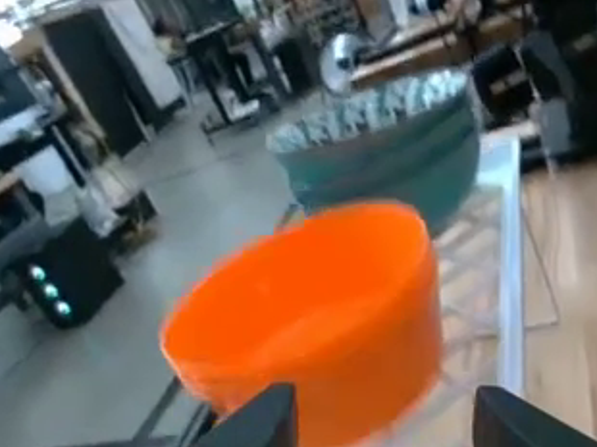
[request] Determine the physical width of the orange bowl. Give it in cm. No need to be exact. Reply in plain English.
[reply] The real width of the orange bowl is roughly 10 cm.
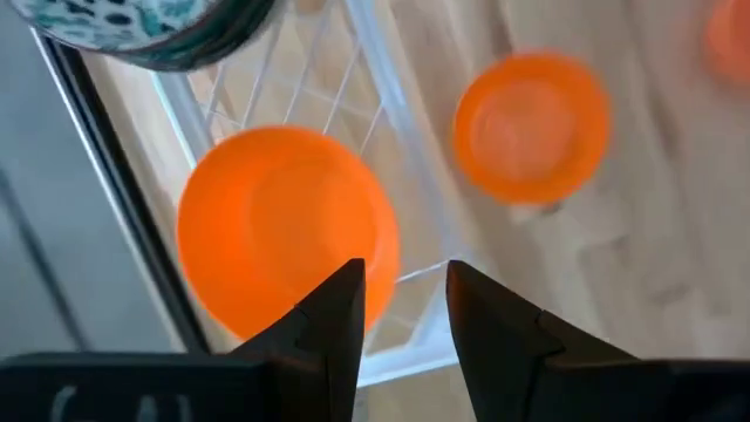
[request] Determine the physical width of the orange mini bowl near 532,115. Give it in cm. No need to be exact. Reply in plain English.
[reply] The real width of the orange mini bowl near 532,115 is roughly 12 cm.
